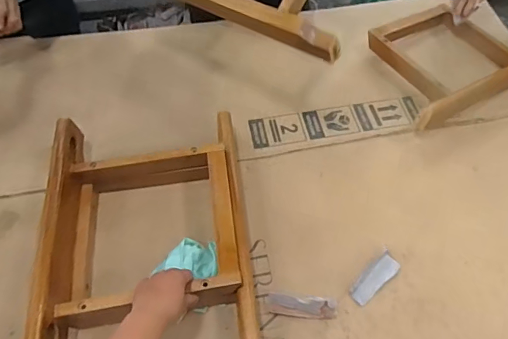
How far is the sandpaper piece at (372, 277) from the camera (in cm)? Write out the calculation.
Edge pixels: (352, 299), (394, 258)
True span ≈ 10.8 cm
Span in pixels = sqrt((394 - 352)^2 + (299 - 258)^2) = 59 px
Focal length ≈ 440 px
Distance = focal length * true span / span in pixels = 440 * 10.8 / 59 = 80.5 cm
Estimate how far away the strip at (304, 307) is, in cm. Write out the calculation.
Edge pixels: (263, 303), (336, 309)
True span ≈ 12.8 cm
Span in pixels = sqrt((336 - 263)^2 + (309 - 303)^2) = 73 px
Distance = focal length * true span / span in pixels = 440 * 12.8 / 73 = 77.2 cm
